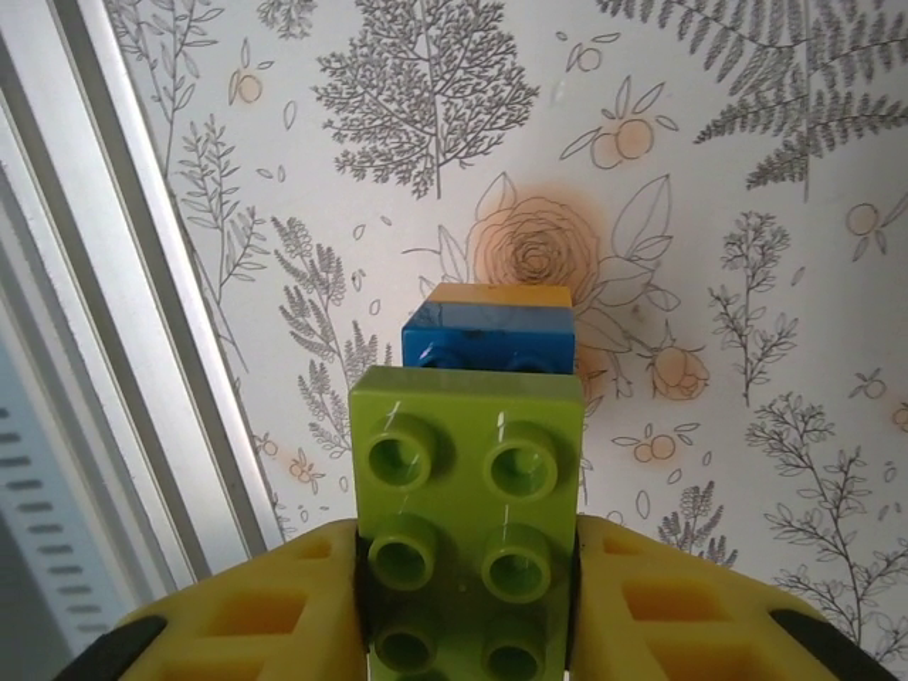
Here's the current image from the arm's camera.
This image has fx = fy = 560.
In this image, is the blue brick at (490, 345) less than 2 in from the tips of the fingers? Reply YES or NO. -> YES
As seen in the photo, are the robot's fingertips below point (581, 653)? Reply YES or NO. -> NO
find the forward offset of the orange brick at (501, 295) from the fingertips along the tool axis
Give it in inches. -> approximately 1.9 in
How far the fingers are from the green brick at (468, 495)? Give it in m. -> approximately 0.019 m
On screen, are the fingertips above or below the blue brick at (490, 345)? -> below
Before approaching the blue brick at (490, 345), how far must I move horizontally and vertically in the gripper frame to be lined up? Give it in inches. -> 0.2 in right, then 1.1 in up
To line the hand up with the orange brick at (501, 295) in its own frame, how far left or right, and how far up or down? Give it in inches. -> 0.3 in right, then 1.1 in up
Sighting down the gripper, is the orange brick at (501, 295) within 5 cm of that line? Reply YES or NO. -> YES
